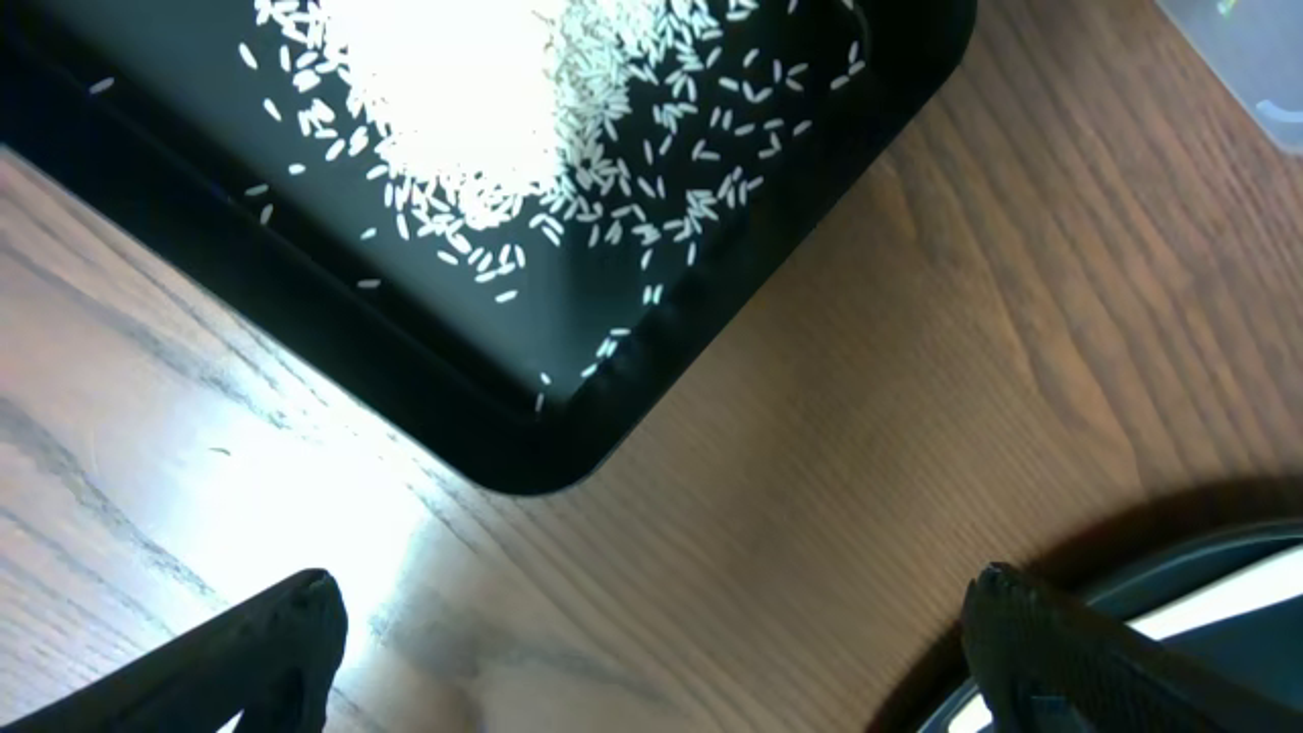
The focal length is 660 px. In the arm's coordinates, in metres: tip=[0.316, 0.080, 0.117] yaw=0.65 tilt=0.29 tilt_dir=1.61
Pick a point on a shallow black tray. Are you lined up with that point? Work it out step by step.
Shallow black tray: at (552, 448)
Where the gripper would land: (593, 401)
Gap right in the picture: about -0.013 m
Gap up in the picture: about -0.014 m
Picture right, in the arm's axes = (cos(yaw), sin(yaw)) = (cos(0.65), sin(0.65)) = (0.796, 0.605)
Picture up, in the arm's axes = (-sin(yaw), cos(yaw)) = (-0.605, 0.796)
Move = gap right * picture right + gap up * picture up = -0.013 * (0.796, 0.605) + (-0.014) * (-0.605, 0.796) = (-0.002, -0.019) m
Target = tip + move = (0.316, 0.080) + (-0.002, -0.019) = (0.314, 0.061) m
Length of the move = sqrt((-0.002)^2 + (-0.019)^2) = 0.019 m
Lined up (within 0.02 m)? 0.019 < 0.02, so yes
